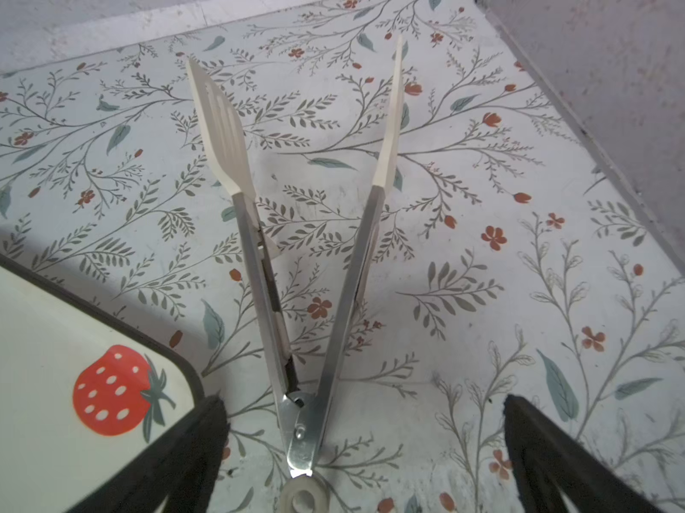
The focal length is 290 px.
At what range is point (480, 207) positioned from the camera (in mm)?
203

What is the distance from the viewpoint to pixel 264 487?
0.16m

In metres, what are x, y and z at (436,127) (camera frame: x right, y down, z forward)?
(0.080, -0.103, 0.237)

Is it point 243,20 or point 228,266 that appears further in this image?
point 243,20

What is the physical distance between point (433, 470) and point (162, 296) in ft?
0.65

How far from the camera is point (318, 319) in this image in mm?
188

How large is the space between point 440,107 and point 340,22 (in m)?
0.16

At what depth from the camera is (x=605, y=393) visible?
0.491ft

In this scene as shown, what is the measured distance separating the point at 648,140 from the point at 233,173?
33.2cm

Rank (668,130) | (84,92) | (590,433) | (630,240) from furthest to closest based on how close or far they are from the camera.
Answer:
(84,92), (668,130), (630,240), (590,433)

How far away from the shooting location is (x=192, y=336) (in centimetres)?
19.4

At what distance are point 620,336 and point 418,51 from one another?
0.916ft

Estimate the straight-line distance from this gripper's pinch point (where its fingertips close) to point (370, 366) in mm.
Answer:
79

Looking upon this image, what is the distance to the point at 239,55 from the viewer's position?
0.30 metres

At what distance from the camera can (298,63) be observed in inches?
11.37

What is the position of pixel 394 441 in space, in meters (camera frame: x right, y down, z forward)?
(0.029, 0.094, 0.156)

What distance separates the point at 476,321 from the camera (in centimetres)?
17.4

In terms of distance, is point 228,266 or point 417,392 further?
point 228,266

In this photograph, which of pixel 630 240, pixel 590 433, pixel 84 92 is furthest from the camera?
pixel 84 92

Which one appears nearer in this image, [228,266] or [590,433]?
[590,433]

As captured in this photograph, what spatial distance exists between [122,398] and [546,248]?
280 millimetres

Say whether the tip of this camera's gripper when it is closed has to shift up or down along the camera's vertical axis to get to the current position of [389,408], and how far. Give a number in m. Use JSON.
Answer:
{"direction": "down", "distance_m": 0.032}

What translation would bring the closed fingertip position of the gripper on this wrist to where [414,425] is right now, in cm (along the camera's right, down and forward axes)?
(3.3, 3.9, 6.3)

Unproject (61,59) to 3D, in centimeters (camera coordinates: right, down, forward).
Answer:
(-30.5, -20.2, 33.6)

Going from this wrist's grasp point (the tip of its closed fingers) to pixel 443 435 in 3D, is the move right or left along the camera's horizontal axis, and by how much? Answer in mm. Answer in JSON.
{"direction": "right", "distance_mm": 48}

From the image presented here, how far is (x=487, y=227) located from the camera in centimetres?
19.6

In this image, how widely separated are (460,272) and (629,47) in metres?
0.24
